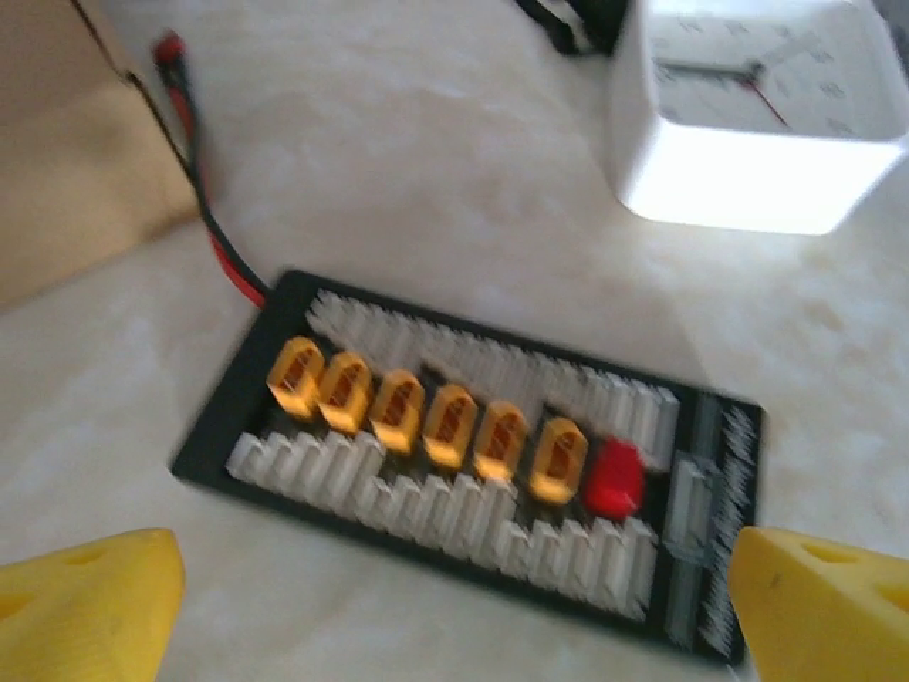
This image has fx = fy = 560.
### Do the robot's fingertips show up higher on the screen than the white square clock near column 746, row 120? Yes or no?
no

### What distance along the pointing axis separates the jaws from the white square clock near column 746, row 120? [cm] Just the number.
13.1

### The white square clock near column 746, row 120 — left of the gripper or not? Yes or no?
no

